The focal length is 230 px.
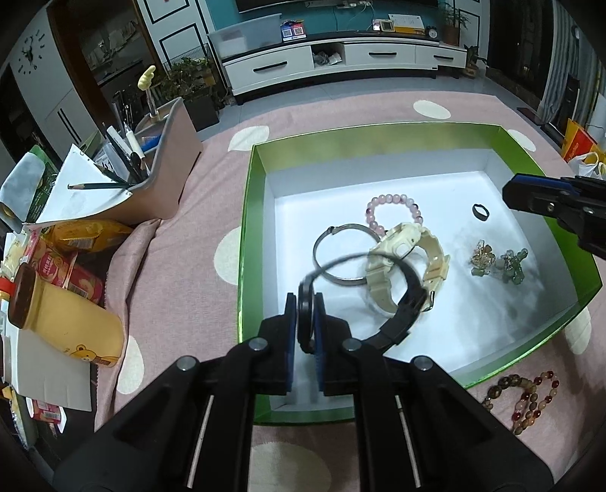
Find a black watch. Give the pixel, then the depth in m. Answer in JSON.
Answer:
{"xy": [402, 303], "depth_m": 0.112}

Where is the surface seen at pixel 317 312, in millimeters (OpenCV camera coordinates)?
(7, 32, 100)

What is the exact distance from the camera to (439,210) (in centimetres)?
20.5

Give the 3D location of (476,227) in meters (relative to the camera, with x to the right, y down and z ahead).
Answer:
(0.175, -0.012, 0.187)

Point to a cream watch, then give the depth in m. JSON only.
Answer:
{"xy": [404, 237], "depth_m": 0.143}

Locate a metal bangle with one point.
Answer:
(341, 254)

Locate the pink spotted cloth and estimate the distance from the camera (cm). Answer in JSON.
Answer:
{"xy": [182, 265], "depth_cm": 22.3}

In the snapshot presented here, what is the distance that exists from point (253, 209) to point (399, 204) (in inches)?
5.58

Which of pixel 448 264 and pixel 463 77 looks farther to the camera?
pixel 463 77

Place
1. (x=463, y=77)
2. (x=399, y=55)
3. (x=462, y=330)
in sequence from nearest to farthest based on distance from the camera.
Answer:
(x=462, y=330) → (x=399, y=55) → (x=463, y=77)

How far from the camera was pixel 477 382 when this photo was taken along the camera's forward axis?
7.1 cm

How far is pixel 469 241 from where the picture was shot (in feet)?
0.596

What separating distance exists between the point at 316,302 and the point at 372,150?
0.160 m

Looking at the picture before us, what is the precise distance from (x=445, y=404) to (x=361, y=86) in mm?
1795

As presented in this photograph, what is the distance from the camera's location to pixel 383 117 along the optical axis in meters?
0.315

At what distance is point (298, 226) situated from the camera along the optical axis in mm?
222

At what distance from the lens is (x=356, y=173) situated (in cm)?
22.5

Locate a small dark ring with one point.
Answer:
(480,211)

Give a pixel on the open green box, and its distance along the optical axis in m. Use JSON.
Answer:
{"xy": [250, 212], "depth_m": 0.157}

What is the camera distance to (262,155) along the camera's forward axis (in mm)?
199

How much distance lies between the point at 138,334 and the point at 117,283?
7.0 centimetres

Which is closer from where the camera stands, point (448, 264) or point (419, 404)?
point (419, 404)

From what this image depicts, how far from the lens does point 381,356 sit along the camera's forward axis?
2.74 inches
